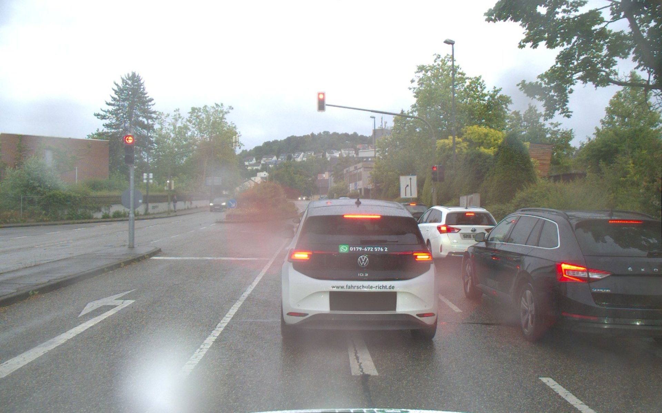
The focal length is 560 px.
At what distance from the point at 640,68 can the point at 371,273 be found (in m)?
11.0

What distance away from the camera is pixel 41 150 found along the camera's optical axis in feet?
243

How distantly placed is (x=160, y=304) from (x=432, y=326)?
4.36 meters

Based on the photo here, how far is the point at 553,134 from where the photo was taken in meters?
78.5

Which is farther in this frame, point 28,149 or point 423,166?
point 28,149

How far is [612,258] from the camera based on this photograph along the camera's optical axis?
18.2 feet

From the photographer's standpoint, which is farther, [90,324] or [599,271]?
[90,324]

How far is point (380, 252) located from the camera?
5.76 metres

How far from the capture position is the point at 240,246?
61.4 ft

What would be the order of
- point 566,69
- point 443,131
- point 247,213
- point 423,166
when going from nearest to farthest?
point 566,69 < point 247,213 < point 423,166 < point 443,131

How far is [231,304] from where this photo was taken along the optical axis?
324 inches

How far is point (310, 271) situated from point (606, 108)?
4948 centimetres

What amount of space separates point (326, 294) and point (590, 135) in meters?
21.6

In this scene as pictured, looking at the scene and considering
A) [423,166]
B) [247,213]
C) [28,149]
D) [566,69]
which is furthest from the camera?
[28,149]

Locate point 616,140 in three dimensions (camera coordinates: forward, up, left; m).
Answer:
(22.93, 2.48, -11.55)

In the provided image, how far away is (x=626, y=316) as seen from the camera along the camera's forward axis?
5.49 meters

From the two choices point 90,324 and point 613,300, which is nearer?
point 613,300

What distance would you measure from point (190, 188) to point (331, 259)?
67722mm

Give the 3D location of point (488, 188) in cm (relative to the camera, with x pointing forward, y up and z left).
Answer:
(2725, 69, -745)

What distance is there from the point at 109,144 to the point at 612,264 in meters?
80.2

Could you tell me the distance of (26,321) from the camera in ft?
23.3

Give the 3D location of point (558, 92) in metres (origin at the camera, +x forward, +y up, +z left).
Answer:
(15.40, 2.93, -6.15)

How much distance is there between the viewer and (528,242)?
624 cm
